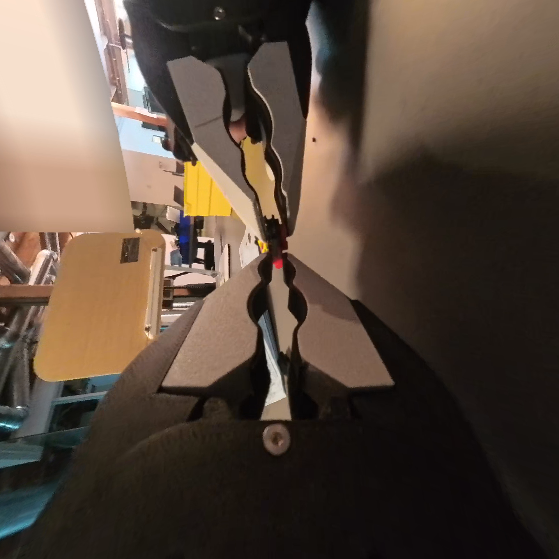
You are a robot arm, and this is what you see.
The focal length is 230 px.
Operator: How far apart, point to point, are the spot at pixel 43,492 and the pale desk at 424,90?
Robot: Approx. 5714 millimetres.
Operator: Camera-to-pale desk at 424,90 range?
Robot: Approx. 105 millimetres.
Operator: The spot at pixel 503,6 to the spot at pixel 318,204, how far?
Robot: Approx. 120 millimetres.
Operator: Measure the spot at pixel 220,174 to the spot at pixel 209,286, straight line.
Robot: Approx. 3014 millimetres.
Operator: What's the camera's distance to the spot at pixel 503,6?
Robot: Approx. 79 millimetres.
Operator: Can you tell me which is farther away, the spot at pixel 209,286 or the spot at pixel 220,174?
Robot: The spot at pixel 209,286.
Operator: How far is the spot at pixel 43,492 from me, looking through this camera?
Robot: Approx. 3377 millimetres.
